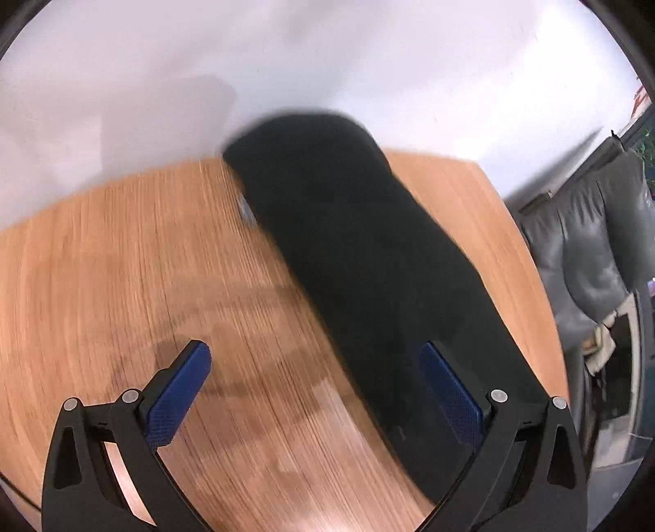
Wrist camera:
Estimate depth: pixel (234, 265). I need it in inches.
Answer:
6.5
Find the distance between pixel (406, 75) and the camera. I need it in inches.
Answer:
7.2
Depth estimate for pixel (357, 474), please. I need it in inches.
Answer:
5.1
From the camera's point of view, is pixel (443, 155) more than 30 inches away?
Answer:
No
